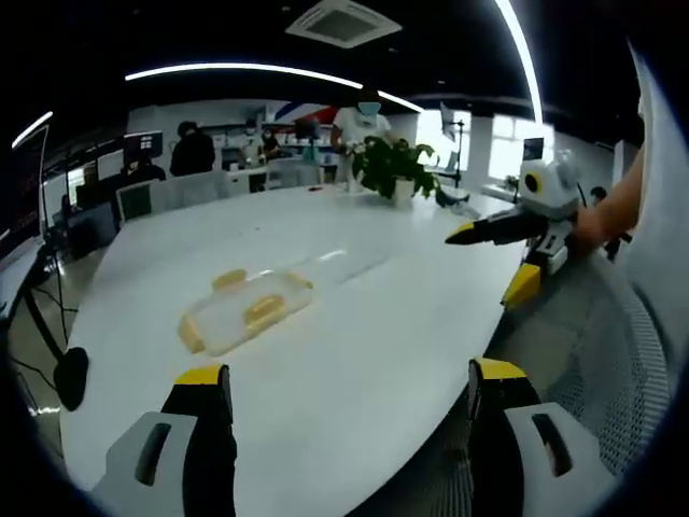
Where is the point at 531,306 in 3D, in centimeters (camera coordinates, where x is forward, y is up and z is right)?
(28.4, -7.8, 29.9)

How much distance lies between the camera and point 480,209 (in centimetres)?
100.9

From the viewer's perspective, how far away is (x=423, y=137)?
205.33 inches

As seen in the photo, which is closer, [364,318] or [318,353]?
[318,353]

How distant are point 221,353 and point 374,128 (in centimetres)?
176.6

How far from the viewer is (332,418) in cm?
16.4

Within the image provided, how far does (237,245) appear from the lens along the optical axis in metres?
0.488

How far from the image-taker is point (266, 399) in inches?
6.88

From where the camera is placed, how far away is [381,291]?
1.155 ft

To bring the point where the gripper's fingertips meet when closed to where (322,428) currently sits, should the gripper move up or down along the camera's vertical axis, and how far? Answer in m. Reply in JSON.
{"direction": "down", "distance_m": 0.093}

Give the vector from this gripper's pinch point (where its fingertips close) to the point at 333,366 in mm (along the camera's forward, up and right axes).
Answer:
(95, -61, -15)

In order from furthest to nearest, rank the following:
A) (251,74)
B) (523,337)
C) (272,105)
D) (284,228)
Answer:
(272,105), (251,74), (284,228), (523,337)

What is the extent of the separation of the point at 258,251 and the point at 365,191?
848 millimetres

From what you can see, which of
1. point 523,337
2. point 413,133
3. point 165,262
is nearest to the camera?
point 523,337

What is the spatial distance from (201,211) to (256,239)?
0.485 meters

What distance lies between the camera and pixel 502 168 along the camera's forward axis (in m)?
4.219

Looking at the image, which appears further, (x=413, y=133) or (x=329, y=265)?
(x=413, y=133)

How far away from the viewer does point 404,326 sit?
28.0cm

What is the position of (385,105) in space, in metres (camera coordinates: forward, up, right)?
(5.347, 4.352, 1.014)

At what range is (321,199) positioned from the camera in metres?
0.952

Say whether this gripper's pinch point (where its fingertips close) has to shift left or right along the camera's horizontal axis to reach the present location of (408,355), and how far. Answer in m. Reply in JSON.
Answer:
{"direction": "right", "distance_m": 0.068}

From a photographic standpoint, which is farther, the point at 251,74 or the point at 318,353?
the point at 251,74

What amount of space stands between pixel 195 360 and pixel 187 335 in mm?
42

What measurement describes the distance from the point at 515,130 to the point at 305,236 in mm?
5915

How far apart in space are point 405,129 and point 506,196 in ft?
12.409

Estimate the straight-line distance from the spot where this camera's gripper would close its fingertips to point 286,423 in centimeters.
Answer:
10.9

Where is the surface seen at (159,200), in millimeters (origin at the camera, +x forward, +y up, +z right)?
(793, 282, -919)
